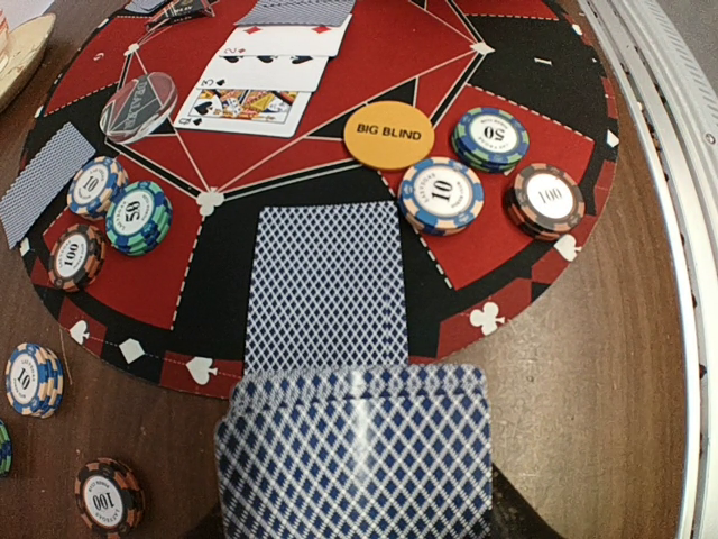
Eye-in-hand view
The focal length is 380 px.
Would you say the spot at (686, 294) sits under 10 cm away from the camera? (yes/no)
no

The spot at (472, 70) nearer to the lens than the spot at (233, 264)? (yes/no)
no

What's the depth of the spot at (261, 85) in this frame? No need to be exact.
21 cm

